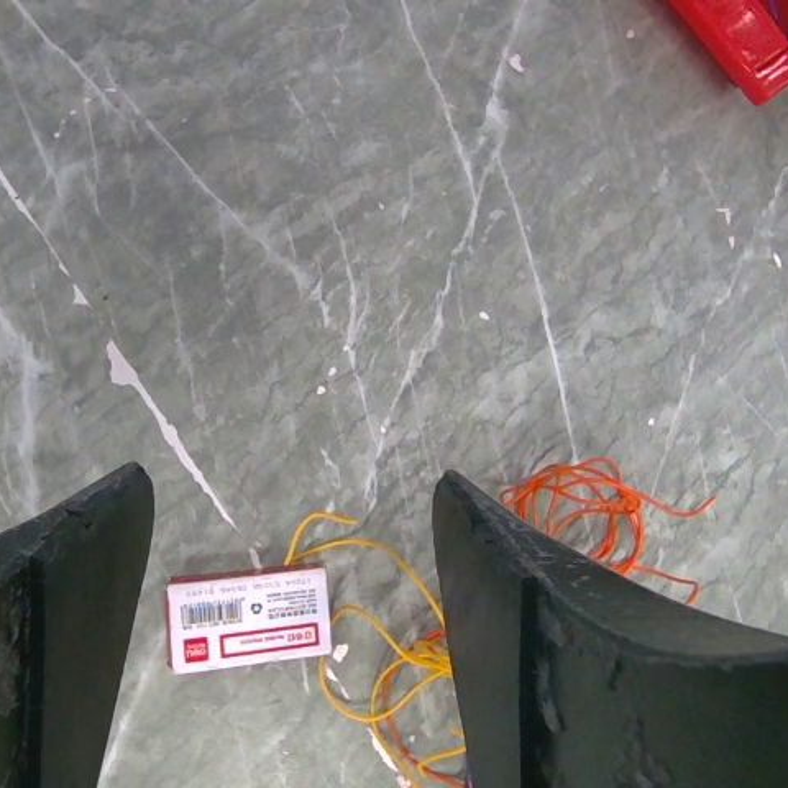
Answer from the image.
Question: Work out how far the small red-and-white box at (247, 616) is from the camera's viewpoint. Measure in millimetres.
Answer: 304 millimetres

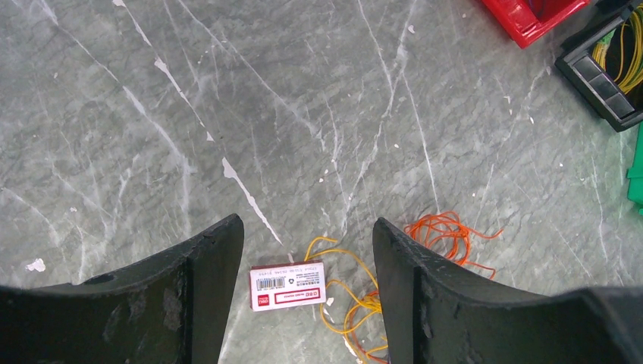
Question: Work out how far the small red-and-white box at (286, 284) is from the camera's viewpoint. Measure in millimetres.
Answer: 304 millimetres

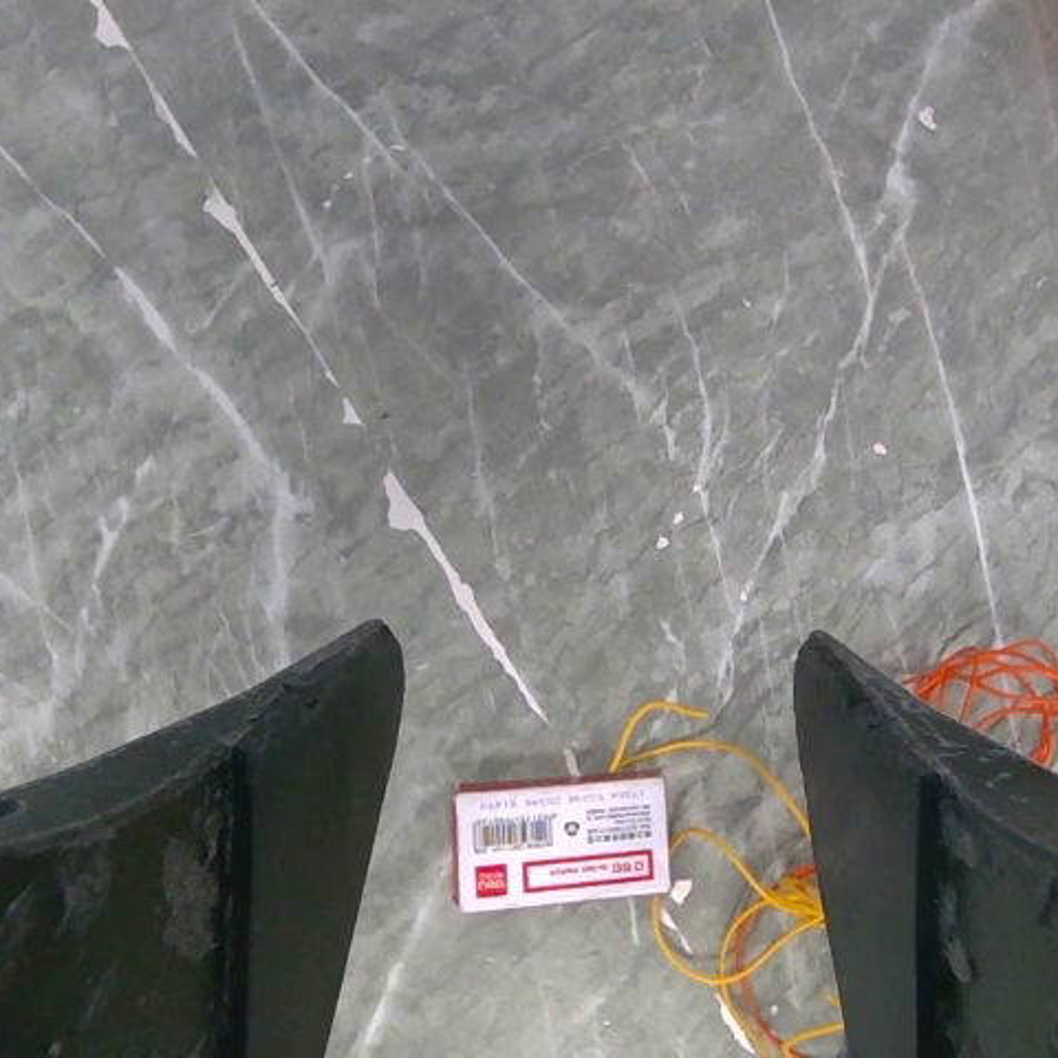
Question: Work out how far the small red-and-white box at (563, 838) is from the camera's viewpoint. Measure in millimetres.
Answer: 309 millimetres

